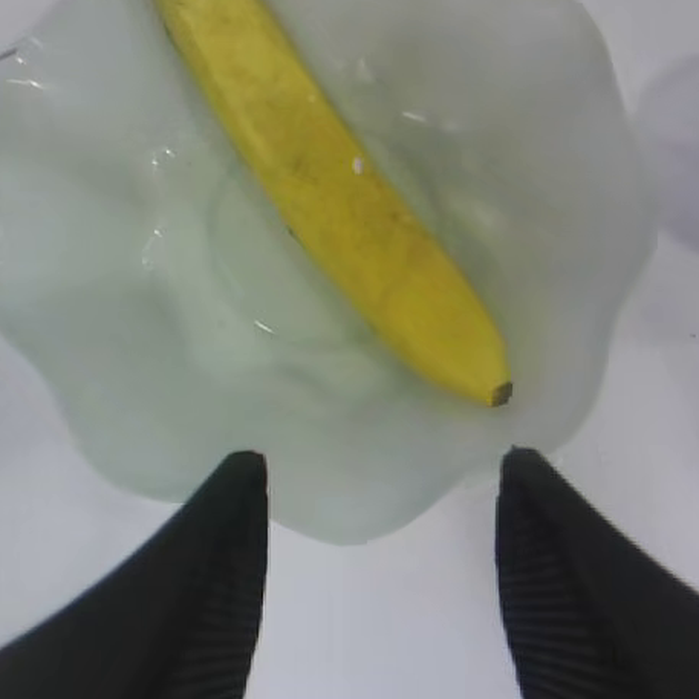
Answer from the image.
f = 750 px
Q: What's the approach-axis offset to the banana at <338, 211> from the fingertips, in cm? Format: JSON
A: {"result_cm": 15}
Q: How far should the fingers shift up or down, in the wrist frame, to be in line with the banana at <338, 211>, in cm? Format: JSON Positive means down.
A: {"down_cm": -1}
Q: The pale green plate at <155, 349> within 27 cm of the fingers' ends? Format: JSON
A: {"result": true}
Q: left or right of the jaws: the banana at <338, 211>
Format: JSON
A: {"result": "left"}
